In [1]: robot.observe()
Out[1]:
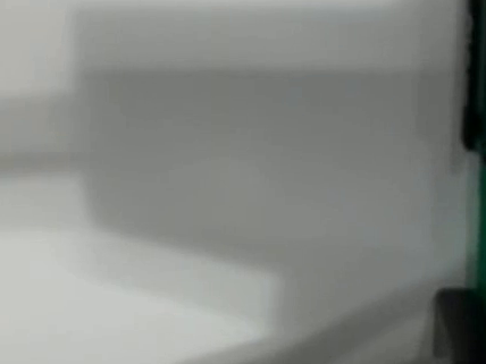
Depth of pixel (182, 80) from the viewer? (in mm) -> 159
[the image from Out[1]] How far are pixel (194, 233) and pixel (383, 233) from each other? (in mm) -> 37
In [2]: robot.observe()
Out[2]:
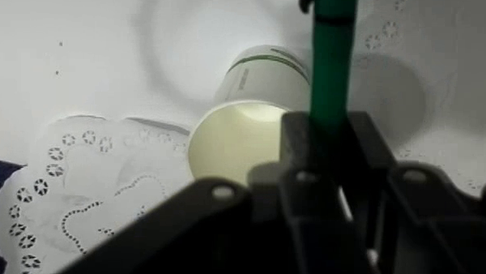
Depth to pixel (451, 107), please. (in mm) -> 455
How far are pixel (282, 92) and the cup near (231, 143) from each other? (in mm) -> 44
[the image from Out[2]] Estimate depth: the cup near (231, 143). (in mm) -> 368
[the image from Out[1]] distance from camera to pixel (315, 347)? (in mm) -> 171
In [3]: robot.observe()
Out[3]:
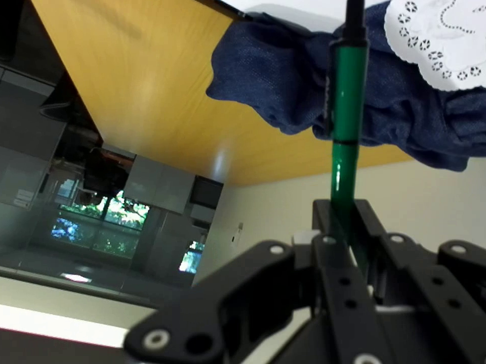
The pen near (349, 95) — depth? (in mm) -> 135
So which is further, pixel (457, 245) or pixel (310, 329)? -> pixel (457, 245)
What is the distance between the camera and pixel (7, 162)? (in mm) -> 4222
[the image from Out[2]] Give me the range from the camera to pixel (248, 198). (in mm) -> 122
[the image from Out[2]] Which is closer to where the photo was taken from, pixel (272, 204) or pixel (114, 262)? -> pixel (114, 262)
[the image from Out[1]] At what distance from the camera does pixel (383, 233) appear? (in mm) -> 163
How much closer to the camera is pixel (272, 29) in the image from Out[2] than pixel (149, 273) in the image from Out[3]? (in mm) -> 4264
